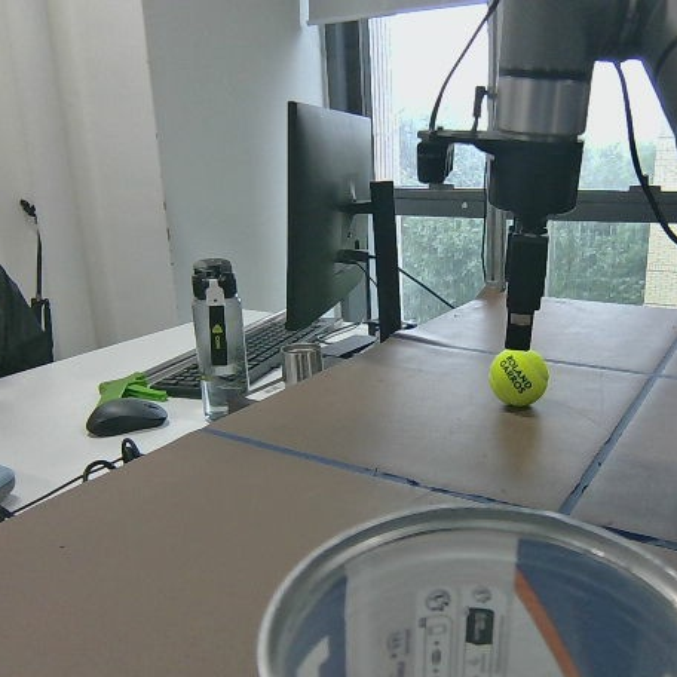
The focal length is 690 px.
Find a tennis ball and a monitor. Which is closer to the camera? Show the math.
Tennis ball: at (518, 379), depth ~ 76.1 cm
Monitor: at (330, 141), depth ~ 106.3 cm
Depths: 76.1 < 106.3
Closer to the camera: tennis ball
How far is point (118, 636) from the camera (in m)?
0.424
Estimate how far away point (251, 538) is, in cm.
53.1
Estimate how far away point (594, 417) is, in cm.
75.8
